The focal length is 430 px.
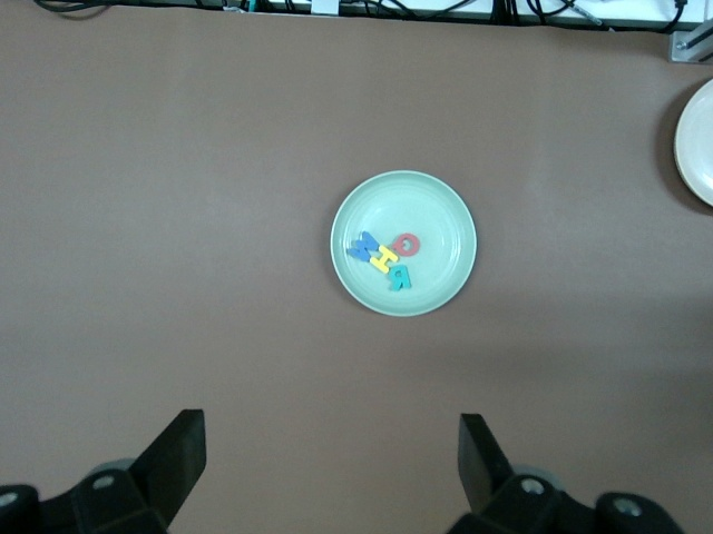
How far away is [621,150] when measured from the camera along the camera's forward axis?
24.07 inches

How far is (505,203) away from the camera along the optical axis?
2.016 ft

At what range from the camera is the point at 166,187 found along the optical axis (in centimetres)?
61.7

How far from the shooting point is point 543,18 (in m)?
0.61

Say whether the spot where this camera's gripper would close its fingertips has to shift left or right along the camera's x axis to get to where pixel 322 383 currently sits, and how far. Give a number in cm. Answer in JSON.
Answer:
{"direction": "left", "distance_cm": 4.4}

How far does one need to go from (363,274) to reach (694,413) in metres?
0.53

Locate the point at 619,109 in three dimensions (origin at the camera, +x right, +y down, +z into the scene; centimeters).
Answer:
(37.1, -23.2, 61.0)

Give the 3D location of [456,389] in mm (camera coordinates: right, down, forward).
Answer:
(139, 172, 625)

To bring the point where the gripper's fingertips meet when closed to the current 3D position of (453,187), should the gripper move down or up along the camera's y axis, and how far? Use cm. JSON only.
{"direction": "up", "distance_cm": 18.2}

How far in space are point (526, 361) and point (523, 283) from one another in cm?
11.3

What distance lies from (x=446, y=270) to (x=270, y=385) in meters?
0.30

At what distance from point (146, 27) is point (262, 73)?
0.18 metres

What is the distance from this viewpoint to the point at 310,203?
2.023 ft

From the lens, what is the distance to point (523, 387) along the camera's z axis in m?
0.62

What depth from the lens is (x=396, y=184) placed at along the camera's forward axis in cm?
60.1

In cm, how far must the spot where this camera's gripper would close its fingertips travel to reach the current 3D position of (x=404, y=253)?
46.0

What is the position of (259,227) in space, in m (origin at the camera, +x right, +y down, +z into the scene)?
(-0.144, -0.063, 0.618)

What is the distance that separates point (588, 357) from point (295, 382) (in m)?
0.43

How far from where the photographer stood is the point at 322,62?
2.004 feet

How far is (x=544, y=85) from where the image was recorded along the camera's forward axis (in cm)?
61.0

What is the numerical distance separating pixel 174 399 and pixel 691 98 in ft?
2.82

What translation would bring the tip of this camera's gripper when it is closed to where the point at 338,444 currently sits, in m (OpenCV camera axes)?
(-0.021, 0.190, 0.464)
